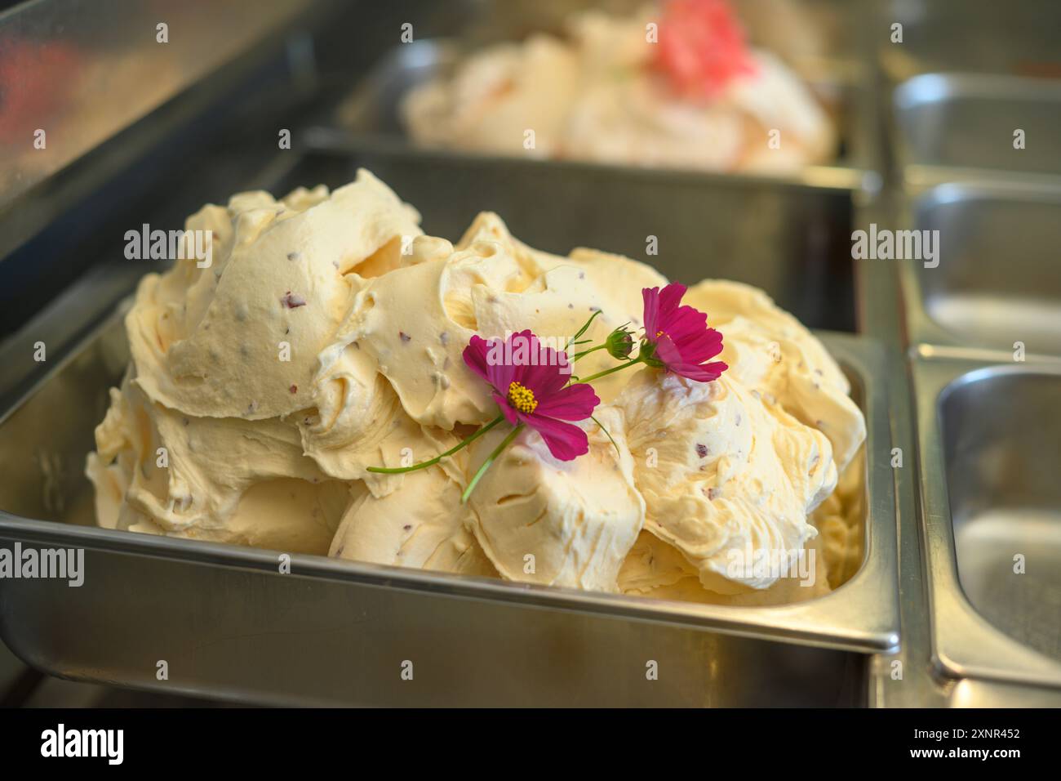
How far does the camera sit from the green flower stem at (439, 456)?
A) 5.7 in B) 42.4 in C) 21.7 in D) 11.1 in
C
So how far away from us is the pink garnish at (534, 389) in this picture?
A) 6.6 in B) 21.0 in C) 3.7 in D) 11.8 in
B
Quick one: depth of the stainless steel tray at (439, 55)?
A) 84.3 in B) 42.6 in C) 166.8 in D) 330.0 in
B
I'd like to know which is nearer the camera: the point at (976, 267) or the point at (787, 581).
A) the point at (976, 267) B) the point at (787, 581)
B
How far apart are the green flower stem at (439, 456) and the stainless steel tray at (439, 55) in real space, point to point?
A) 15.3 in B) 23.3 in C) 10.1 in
B
